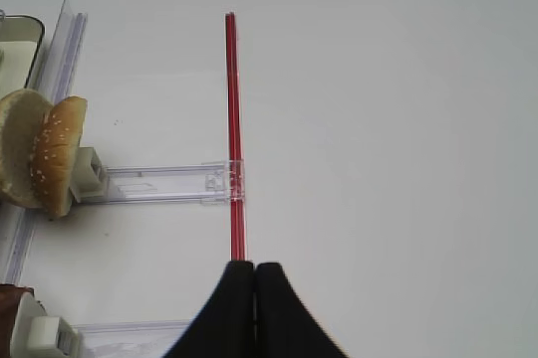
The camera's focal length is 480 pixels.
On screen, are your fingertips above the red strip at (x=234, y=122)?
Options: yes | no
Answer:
no
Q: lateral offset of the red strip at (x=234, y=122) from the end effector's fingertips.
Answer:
0.017 meters to the left
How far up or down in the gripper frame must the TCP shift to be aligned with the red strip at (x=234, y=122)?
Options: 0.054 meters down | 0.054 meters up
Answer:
0.054 meters down
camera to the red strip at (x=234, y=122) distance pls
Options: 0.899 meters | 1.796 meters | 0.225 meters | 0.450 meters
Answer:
0.450 meters
